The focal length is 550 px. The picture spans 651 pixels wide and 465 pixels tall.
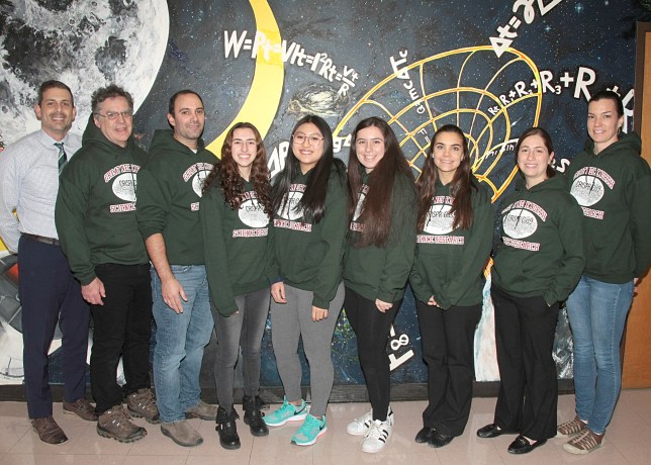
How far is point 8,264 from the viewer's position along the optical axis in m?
3.31

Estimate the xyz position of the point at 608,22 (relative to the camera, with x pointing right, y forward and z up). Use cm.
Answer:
(166, 323, 124)

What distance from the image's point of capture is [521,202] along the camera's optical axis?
2.72 metres

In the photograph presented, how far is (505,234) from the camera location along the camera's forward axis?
2.76 meters

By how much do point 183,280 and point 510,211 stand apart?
169 centimetres

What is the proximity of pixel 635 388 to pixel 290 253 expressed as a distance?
250cm

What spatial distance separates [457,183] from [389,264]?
1.73ft

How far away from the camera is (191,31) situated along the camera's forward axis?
123 inches

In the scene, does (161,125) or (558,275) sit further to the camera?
(161,125)

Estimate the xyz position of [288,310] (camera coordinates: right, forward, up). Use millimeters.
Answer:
(-192, 2855, -408)

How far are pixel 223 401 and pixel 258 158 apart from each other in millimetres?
1269

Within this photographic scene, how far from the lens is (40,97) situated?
115 inches

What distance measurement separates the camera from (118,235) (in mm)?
2779

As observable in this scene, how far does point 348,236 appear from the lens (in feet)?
9.04

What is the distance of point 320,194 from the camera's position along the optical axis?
267 cm

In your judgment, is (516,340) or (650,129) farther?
(650,129)

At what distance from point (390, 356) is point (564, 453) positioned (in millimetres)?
1088

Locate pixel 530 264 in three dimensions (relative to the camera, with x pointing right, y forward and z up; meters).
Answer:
(0.99, 2.67, -0.15)

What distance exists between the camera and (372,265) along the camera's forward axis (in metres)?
2.68

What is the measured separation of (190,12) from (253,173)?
1.11m
